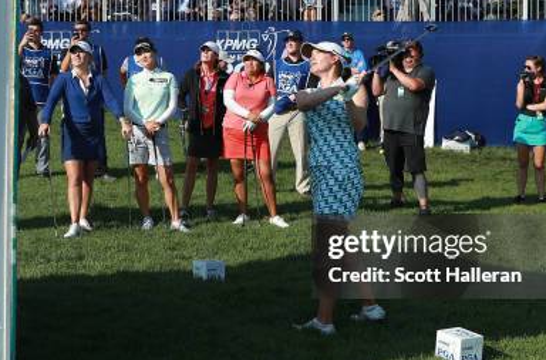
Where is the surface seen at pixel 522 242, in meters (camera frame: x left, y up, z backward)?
(-2.28, -0.57, -10.71)

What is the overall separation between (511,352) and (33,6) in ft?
54.7

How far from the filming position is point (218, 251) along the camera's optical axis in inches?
416

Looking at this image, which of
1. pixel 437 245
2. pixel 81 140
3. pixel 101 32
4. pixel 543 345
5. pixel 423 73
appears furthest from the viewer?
pixel 101 32

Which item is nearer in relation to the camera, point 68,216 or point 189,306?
point 189,306

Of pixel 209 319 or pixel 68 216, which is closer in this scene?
pixel 209 319

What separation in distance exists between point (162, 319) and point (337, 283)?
1.23 meters

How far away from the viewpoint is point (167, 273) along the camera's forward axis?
9.47 m

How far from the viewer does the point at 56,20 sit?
22.1 metres

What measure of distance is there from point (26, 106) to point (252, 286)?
6294 mm

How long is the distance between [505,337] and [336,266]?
1223 mm

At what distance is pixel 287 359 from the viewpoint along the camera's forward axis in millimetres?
7082

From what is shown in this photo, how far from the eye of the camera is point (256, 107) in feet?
39.7

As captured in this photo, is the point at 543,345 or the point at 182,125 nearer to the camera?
the point at 543,345

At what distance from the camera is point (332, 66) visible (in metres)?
7.75

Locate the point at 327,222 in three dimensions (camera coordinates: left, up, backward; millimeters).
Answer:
(-368, -287, -7851)

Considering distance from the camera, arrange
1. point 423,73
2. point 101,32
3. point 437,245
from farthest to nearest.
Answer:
1. point 101,32
2. point 423,73
3. point 437,245

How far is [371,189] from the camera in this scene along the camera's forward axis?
48.6ft

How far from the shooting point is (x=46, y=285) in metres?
8.90

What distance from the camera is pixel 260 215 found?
12527 millimetres

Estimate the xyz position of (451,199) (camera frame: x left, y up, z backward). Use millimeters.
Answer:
(-2160, -240, -14159)

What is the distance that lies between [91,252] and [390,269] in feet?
10.0

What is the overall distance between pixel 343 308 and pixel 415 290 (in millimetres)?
605
